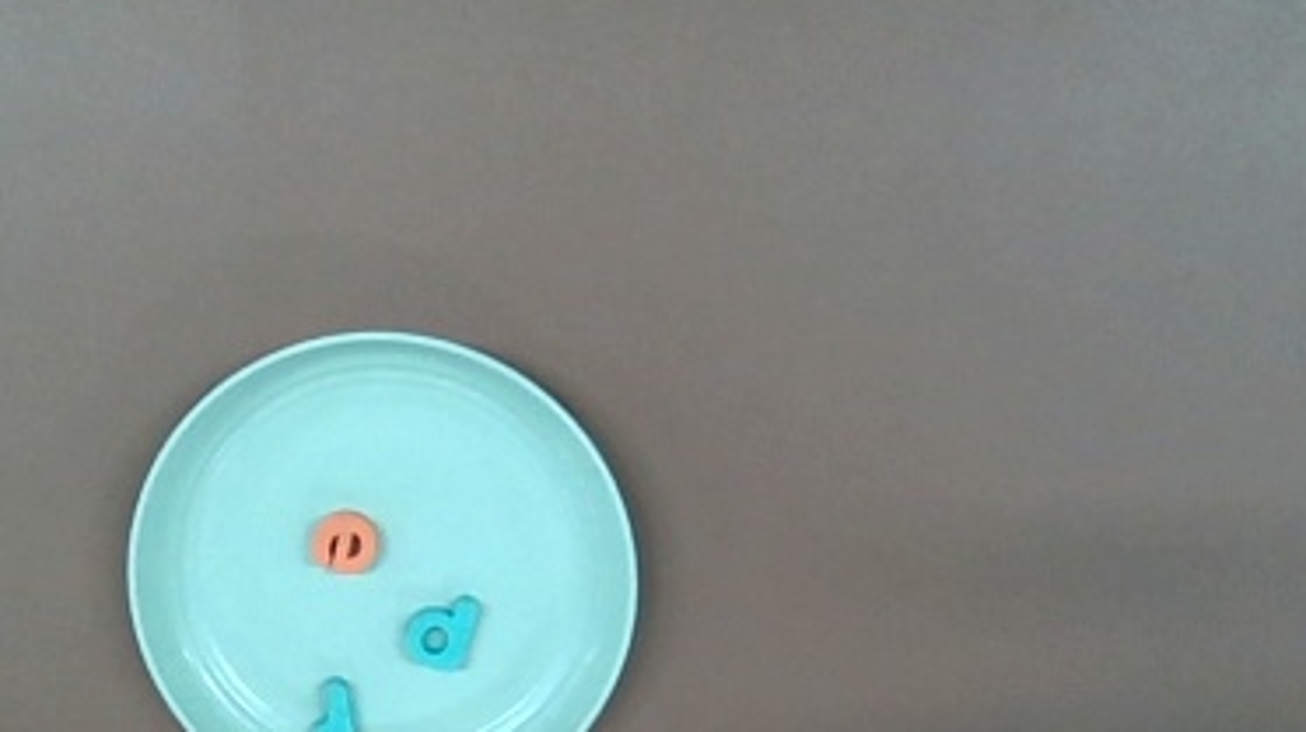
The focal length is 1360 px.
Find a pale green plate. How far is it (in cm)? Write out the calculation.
Position in the image: (414, 432)
Edges: (127, 577), (635, 577)
Size in pixels = 635 - 127 = 508 px
Real size ≈ 19.9 cm
Depth = focal length * real size / size in pixels = 1360 * 19.9 / 508 = 53.3 cm
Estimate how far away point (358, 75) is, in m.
0.508
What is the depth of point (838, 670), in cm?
55.7
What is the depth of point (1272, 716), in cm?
55.6
